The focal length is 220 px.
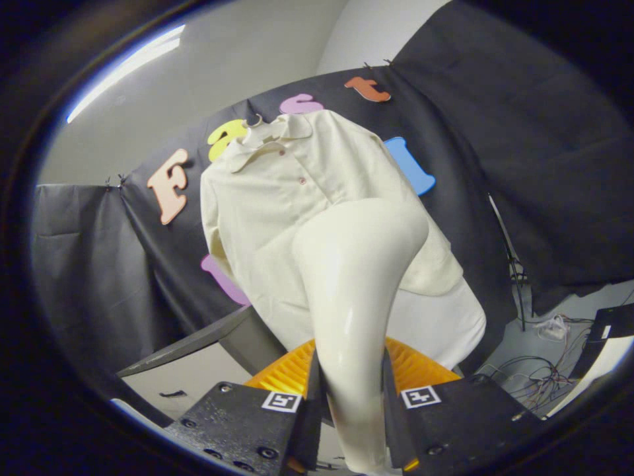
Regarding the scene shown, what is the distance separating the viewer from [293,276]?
37.8cm

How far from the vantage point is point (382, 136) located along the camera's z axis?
865mm

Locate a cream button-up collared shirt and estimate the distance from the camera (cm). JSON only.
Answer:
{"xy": [275, 198], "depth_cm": 41.2}

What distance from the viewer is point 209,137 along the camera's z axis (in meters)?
0.830

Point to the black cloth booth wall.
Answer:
[518, 133]

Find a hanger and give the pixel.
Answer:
(253, 139)

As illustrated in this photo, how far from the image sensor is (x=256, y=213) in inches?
16.01

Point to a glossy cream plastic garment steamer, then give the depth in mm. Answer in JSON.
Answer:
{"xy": [354, 291], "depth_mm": 102}

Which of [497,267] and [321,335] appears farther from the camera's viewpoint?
[497,267]

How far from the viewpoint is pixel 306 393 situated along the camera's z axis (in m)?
0.069

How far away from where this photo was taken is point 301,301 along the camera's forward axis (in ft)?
1.197

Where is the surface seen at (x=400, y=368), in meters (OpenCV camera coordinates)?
(0.038, 0.074, 0.082)

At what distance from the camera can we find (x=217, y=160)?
45.8 centimetres

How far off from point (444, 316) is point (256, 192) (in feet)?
1.507

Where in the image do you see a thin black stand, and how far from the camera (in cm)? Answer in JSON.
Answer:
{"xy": [508, 258], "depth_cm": 76.9}

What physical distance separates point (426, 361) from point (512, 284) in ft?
4.053

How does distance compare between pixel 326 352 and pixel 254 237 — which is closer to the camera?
pixel 326 352

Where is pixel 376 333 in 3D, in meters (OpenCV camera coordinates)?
(0.028, 0.056, 0.097)

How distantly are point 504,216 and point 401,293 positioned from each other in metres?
0.855

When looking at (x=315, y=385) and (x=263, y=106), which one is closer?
(x=315, y=385)

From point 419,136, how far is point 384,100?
339 mm

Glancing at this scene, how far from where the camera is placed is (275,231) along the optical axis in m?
0.400
